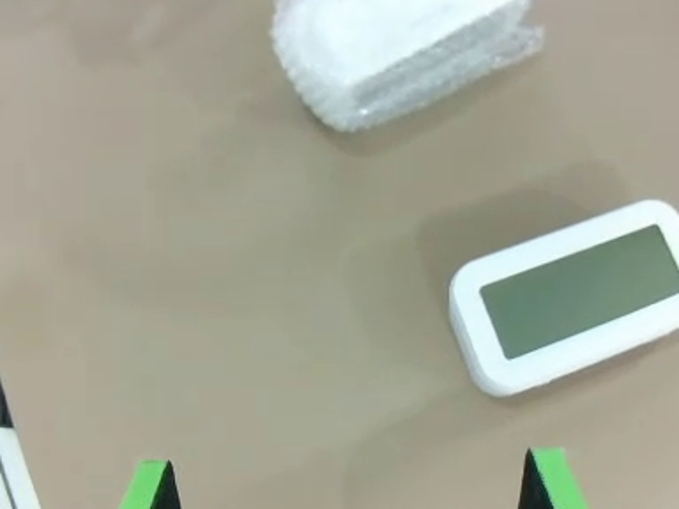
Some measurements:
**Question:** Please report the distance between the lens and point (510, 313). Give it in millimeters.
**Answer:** 318 millimeters

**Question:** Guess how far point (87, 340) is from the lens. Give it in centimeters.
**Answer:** 39.0 centimeters

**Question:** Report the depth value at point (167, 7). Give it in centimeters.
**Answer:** 47.3 centimeters

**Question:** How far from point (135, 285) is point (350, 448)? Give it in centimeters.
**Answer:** 17.0 centimeters

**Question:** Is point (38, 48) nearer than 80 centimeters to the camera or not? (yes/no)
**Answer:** Yes

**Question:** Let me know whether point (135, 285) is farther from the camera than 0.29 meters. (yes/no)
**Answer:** Yes

